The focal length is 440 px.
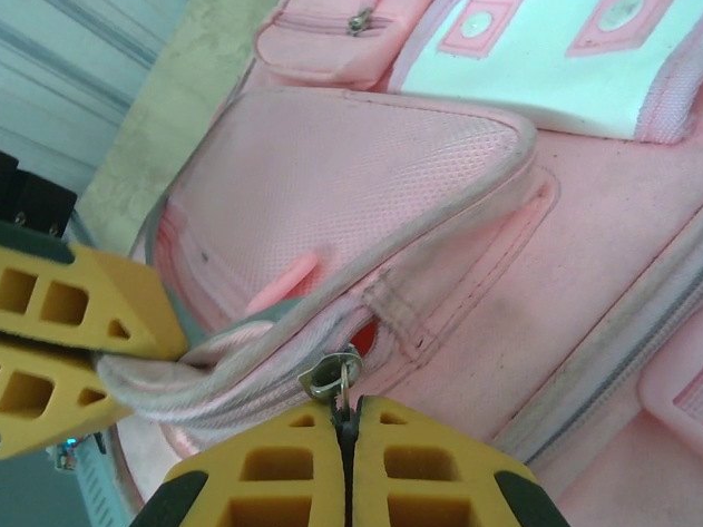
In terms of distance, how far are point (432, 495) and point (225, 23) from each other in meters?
0.551

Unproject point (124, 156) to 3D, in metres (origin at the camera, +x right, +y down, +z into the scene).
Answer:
(-0.294, -0.138, 0.561)

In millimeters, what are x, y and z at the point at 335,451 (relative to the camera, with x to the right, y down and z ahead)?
(-2, 30, 69)

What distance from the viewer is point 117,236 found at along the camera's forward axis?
1.676 ft

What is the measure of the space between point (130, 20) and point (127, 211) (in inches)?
11.15

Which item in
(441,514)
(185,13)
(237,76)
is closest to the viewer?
(441,514)

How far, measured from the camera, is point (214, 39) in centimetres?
49.7

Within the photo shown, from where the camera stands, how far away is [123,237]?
19.66 inches

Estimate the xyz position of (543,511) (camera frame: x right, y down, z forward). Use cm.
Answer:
(2.4, 3.1, 5.4)

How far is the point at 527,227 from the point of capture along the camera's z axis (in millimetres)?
146

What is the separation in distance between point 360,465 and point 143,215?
48.6 cm

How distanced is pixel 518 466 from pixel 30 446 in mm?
109

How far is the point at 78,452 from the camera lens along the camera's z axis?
1.365 feet

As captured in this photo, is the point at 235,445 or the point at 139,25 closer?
the point at 235,445

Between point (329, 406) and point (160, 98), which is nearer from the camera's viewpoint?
point (329, 406)

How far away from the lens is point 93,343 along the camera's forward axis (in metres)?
0.111

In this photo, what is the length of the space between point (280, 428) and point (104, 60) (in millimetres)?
683

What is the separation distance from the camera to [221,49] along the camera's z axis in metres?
0.481

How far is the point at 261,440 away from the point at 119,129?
64.0cm

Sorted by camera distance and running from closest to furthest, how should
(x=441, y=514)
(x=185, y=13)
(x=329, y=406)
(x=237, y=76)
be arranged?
(x=441, y=514) → (x=329, y=406) → (x=237, y=76) → (x=185, y=13)

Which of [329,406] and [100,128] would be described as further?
[100,128]

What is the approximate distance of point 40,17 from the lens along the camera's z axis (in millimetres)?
533

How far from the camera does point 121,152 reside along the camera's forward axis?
0.568 metres
